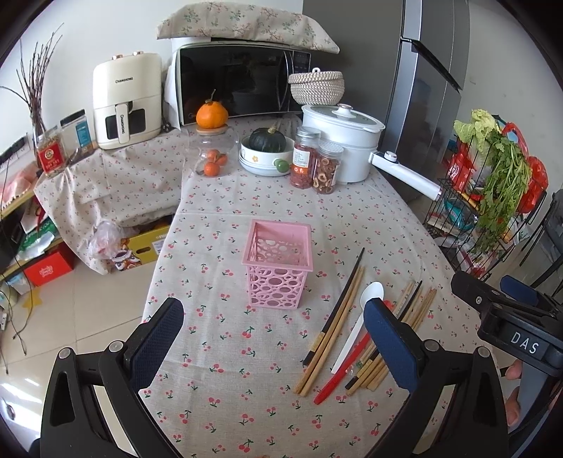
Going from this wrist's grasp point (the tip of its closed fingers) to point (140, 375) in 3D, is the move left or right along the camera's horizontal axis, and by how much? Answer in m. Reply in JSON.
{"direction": "left", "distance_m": 0.052}

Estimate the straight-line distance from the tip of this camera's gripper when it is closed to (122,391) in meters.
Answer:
0.102

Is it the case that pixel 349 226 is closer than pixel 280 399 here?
No

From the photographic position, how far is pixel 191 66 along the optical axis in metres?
0.417

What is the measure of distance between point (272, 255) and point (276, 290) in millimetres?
66

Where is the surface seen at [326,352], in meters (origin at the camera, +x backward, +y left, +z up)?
(-0.245, -0.065, -0.148)

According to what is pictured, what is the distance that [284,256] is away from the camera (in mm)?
314

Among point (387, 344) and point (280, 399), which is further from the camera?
point (280, 399)

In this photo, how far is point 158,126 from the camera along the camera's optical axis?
1.801ft

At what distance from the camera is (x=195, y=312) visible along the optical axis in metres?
0.280

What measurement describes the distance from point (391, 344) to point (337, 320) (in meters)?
0.221

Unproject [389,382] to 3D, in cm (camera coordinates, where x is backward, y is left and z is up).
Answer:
(-20.7, -15.0, -19.0)

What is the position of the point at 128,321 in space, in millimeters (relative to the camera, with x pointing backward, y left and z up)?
(-532, 466, -264)

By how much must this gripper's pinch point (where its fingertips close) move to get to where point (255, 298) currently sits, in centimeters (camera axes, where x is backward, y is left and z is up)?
(-15.3, 2.6, -4.8)

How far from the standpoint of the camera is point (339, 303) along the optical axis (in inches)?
11.91

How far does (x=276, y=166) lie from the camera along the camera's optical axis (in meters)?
0.488

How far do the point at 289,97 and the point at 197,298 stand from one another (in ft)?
2.297

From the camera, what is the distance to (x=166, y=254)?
0.350m

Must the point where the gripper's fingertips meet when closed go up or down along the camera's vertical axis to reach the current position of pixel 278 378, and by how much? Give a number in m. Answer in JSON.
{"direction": "down", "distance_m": 0.136}

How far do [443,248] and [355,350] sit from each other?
0.525 meters

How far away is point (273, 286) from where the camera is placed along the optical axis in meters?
0.259

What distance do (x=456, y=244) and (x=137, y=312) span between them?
996mm

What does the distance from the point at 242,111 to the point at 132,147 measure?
1.206 feet

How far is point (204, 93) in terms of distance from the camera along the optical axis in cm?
49.8

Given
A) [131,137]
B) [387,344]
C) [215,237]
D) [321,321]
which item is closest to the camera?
[387,344]

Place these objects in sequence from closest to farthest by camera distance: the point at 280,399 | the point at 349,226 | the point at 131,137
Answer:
the point at 280,399 → the point at 349,226 → the point at 131,137

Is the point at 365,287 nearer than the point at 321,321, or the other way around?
the point at 321,321
